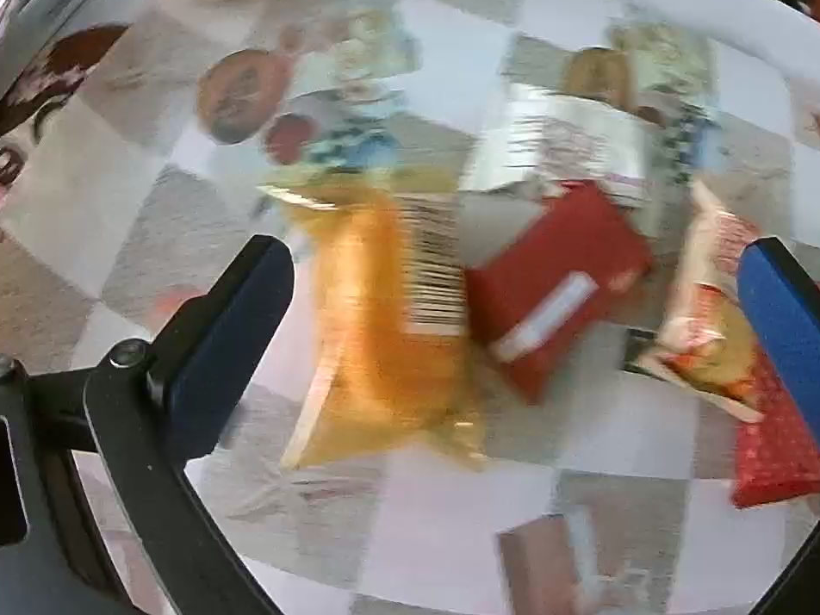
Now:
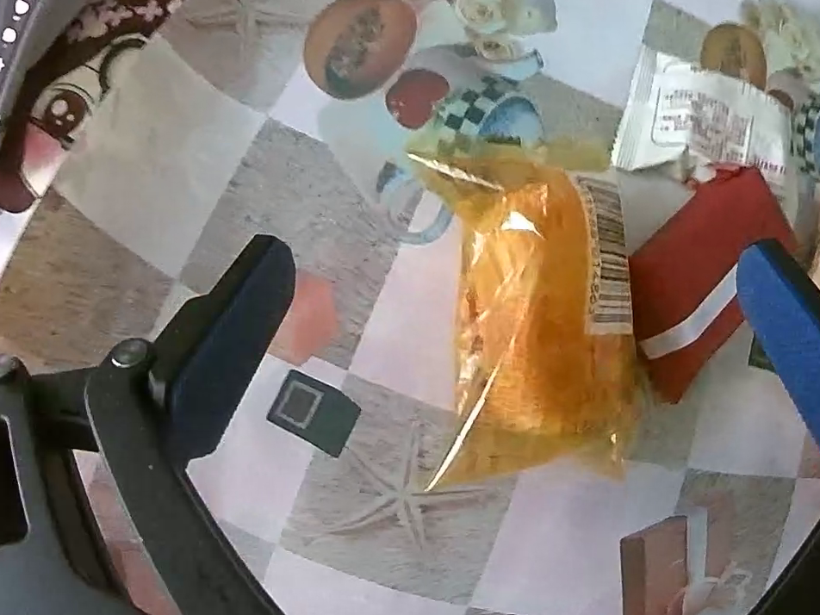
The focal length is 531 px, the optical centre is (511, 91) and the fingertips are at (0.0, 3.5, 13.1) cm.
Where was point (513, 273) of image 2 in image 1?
[338, 280]
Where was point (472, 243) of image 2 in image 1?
[315, 257]
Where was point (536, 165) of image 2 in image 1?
[377, 191]
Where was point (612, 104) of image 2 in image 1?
[467, 133]
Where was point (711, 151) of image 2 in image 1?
[562, 169]
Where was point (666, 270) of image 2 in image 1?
[501, 279]
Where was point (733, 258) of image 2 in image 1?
[571, 267]
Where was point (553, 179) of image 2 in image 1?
[383, 201]
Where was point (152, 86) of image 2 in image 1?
[73, 139]
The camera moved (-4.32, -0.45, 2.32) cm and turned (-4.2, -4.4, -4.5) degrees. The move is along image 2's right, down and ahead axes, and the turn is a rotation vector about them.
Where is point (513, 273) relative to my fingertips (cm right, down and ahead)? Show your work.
In image 1: (338, 280)
Lens distortion: too large to triangulate
Depth ≈ 12.6 cm
Right of the camera ≈ 0.0 cm
Down from the camera ≈ 4.5 cm
Offset = (right, down, depth) - fingertips = (0.0, 4.5, 12.6) - (0.0, 3.5, 13.1) = (0.0, 1.0, -0.5) cm
Between the fingers? yes
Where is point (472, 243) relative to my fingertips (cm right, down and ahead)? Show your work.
In image 1: (315, 257)
Lens distortion: too large to triangulate
Depth ≈ 14.0 cm
Right of the camera = (x - centre x) × depth / focal length = (472 - 511) × 14.0 / 531 = -1.0 cm
Down from the camera = (y - centre y) × depth / focal length = (243 - 91) × 14.0 / 531 = 4.0 cm
Offset = (right, down, depth) - fingertips = (-1.0, 4.0, 14.0) - (0.0, 3.5, 13.1) = (-1.0, 0.5, 0.9) cm
Between the fingers? maybe
